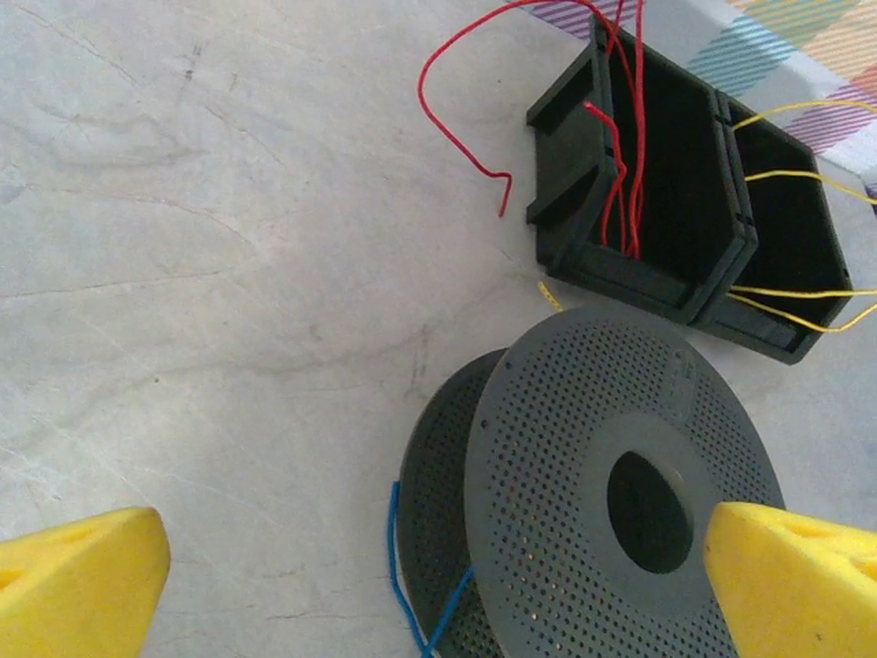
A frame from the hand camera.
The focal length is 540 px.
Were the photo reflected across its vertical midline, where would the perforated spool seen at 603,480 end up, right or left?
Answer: left
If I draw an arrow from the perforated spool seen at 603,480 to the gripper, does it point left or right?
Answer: left
